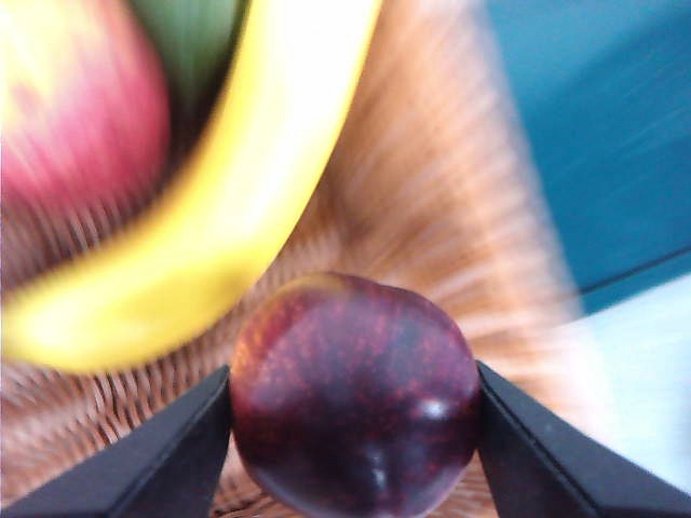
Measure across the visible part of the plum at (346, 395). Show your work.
True size ≈ 5.4 cm
Edge pixels: (231, 395), (478, 395)
Apparent size = 478 - 231 = 247 px
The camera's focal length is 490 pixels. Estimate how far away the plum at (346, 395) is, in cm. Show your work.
Depth = focal length * true size / apparent size = 490 * 5.4 / 247 = 10.7 cm
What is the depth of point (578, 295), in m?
0.249
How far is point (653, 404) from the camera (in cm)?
24.9
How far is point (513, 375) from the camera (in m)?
0.182
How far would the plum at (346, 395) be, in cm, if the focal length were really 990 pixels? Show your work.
Depth = focal length * true size / apparent size = 990 * 5.4 / 247 = 21.6 cm
